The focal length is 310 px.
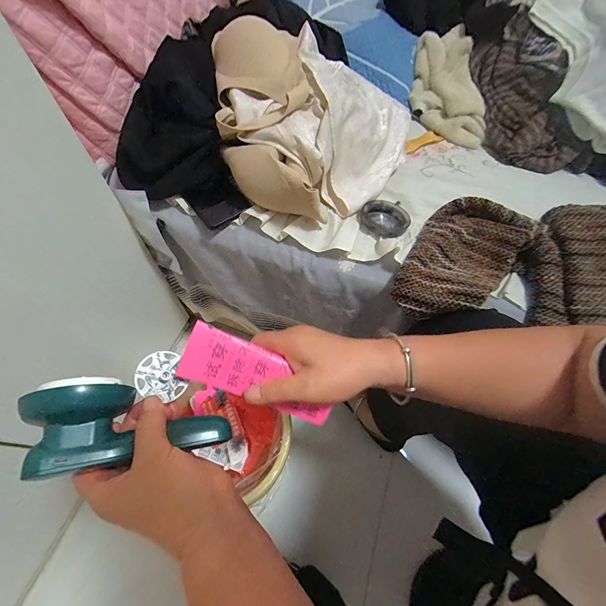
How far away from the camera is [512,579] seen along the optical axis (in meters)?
0.252

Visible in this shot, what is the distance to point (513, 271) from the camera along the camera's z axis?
0.459 metres

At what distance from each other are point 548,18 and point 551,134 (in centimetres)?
50.4

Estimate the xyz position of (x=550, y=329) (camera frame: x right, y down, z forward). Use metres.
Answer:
(0.250, 0.027, 0.313)

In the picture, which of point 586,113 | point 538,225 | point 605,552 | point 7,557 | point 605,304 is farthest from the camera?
point 586,113

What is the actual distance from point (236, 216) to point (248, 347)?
0.261 m

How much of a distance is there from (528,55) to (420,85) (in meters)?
0.318

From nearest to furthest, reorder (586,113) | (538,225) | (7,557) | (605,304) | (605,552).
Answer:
(605,552)
(605,304)
(538,225)
(7,557)
(586,113)

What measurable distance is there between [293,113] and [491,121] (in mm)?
504

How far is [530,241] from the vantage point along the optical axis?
440 mm

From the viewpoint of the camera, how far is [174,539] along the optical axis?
20.8cm

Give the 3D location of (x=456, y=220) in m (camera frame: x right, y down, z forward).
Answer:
(0.237, -0.127, 0.479)

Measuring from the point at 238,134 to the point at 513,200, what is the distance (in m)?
0.606

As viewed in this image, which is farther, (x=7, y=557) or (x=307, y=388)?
(x=7, y=557)

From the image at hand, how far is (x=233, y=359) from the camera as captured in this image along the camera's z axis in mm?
274

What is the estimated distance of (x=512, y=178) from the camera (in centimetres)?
65.6

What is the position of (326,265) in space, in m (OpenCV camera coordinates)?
(0.035, -0.057, 0.465)

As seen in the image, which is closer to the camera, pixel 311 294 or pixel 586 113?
pixel 311 294

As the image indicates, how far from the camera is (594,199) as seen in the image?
0.659 metres

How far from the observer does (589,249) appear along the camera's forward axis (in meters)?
0.433

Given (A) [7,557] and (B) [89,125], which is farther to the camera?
(A) [7,557]

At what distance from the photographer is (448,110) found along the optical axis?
0.688 meters
